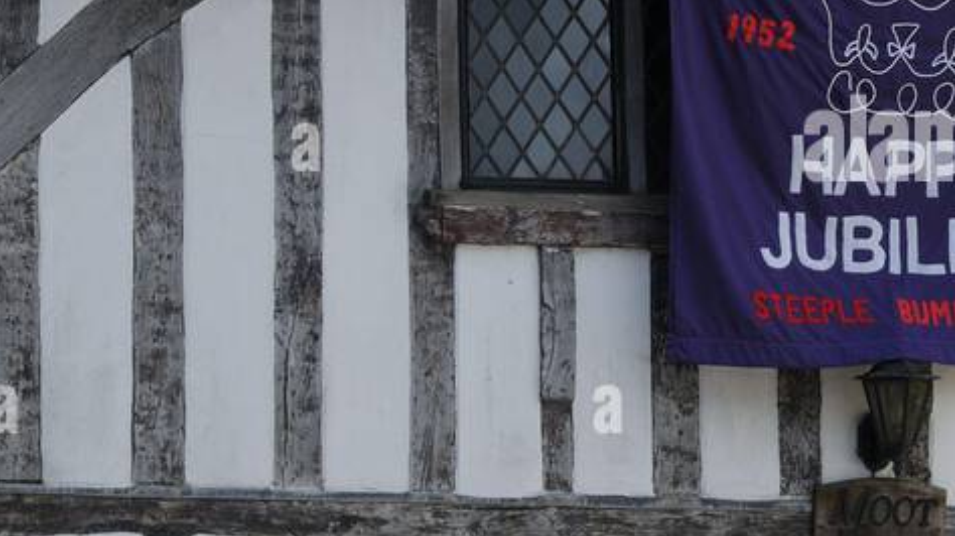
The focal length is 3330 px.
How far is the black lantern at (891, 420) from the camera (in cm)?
1091.4
